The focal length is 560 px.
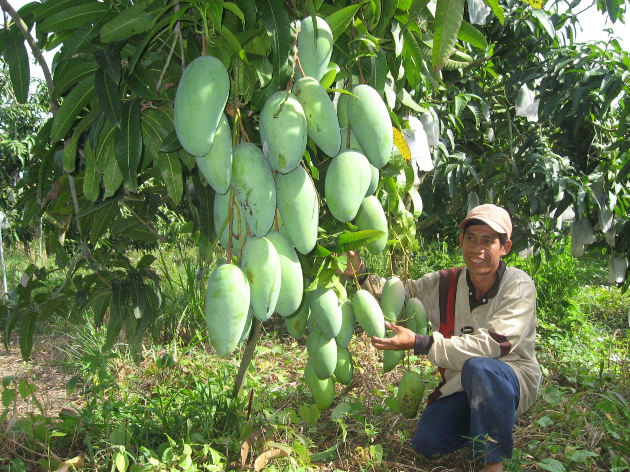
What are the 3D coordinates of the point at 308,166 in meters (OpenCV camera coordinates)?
(-0.01, -0.12, 0.96)

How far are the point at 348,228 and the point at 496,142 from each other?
2.36 metres

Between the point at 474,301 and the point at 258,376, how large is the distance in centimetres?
112

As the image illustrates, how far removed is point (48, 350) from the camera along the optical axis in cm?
330

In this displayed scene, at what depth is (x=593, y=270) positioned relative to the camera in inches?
258

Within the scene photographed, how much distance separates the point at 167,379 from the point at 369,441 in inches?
41.2

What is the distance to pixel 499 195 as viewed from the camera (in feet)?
9.80

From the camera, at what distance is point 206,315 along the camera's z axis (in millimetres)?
793

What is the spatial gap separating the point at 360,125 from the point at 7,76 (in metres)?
5.86

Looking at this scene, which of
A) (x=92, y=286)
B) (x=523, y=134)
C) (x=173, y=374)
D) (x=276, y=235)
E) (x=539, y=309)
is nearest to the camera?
(x=276, y=235)

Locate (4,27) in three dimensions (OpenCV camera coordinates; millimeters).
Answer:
(-657, -443, 1194)

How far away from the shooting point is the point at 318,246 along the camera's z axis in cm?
106

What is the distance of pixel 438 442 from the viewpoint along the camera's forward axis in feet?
6.35

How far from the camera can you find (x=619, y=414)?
2286 mm

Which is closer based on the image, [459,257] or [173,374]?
[173,374]

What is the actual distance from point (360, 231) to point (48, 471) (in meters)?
1.36

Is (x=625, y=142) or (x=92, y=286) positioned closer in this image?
(x=92, y=286)

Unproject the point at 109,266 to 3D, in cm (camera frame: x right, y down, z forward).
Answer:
(-59, 9, 162)

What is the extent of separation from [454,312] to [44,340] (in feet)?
8.43

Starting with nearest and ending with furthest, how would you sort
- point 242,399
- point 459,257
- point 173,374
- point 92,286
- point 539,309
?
1. point 92,286
2. point 242,399
3. point 173,374
4. point 539,309
5. point 459,257

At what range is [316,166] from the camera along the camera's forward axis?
3.84 ft

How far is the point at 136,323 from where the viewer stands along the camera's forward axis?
63.3 inches

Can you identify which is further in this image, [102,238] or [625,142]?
[625,142]
